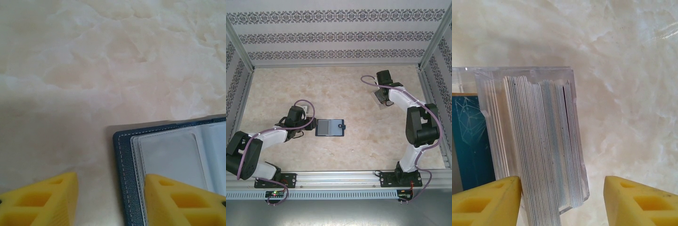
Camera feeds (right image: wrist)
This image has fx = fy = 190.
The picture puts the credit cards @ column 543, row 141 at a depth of 9.5 centimetres.
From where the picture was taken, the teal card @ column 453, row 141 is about 8.1 centimetres away.
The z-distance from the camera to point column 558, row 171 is 10.0 centimetres.
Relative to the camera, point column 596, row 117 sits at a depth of 20.3 centimetres.
